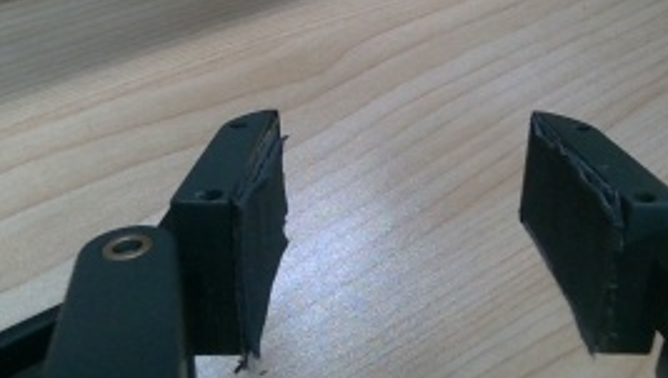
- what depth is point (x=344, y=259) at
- Approximately 153 millimetres
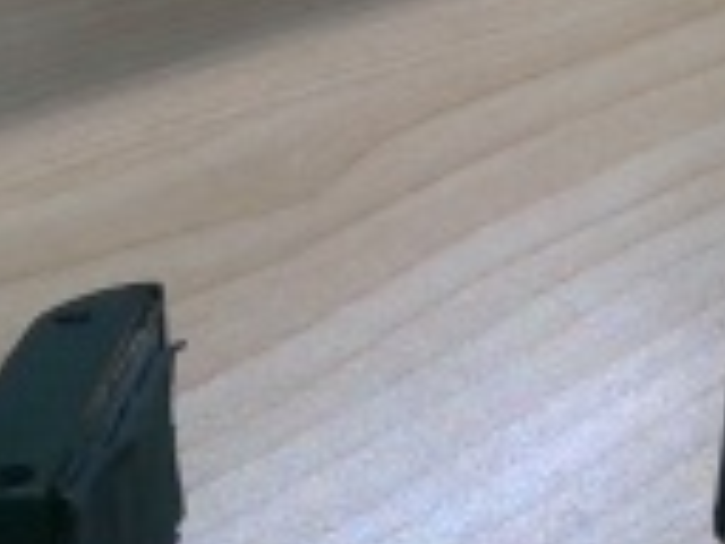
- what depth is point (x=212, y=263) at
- Approximately 182 millimetres
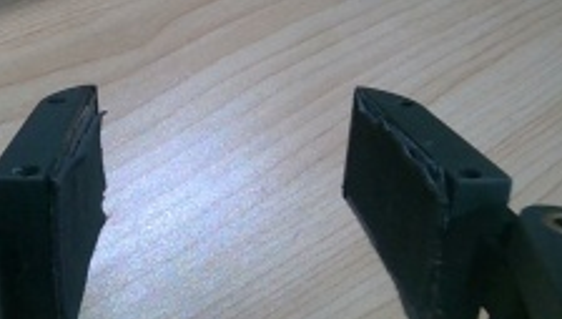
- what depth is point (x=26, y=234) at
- Approximately 73 millimetres
